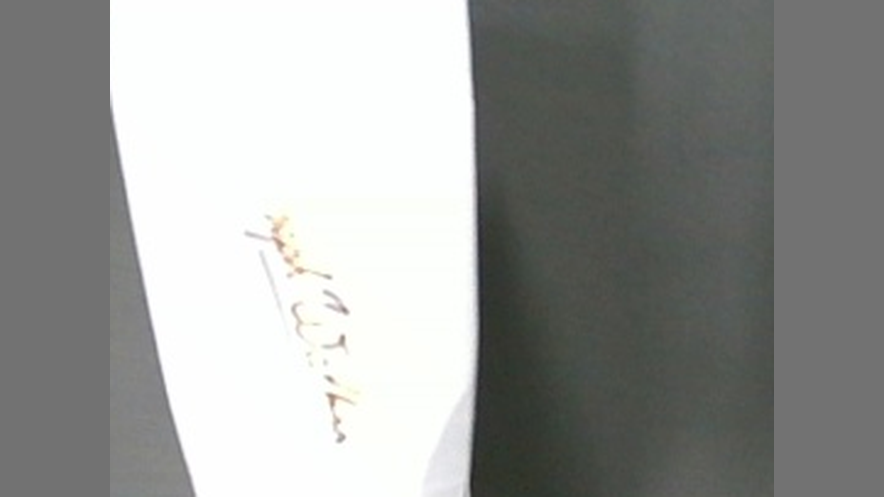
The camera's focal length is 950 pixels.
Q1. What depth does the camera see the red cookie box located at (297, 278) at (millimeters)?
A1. 96 mm

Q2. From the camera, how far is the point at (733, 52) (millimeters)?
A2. 211 mm

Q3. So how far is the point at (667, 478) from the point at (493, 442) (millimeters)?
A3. 40 mm

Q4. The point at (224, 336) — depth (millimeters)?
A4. 98 mm

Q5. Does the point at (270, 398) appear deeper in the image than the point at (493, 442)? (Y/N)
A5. N

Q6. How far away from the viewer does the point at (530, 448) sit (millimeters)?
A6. 212 mm

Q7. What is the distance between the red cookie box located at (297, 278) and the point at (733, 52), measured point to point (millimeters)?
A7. 146 mm

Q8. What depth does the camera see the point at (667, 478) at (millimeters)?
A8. 208 mm

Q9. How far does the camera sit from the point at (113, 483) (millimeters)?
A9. 223 mm

